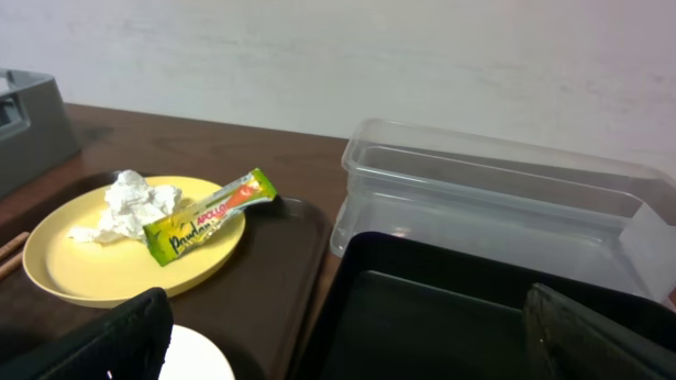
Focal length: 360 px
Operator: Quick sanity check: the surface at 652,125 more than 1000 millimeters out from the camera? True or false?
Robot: False
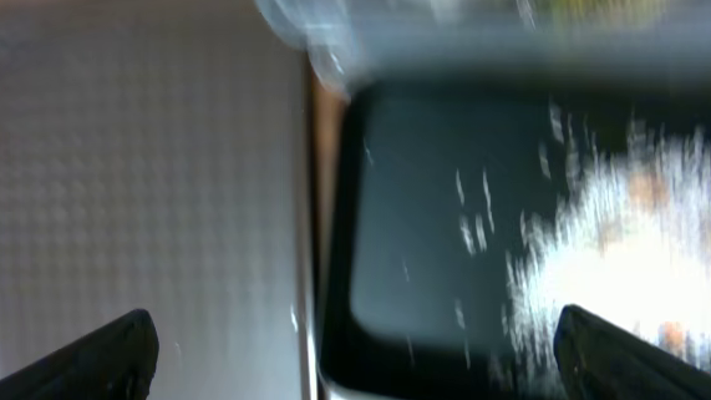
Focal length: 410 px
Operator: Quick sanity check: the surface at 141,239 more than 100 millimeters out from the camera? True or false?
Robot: True
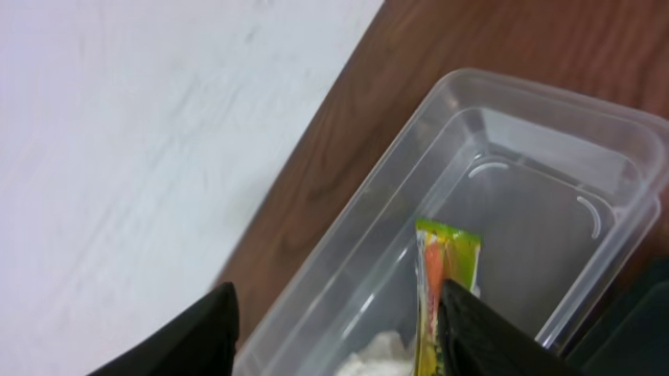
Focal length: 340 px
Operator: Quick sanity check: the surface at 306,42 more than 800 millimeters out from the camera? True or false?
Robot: False
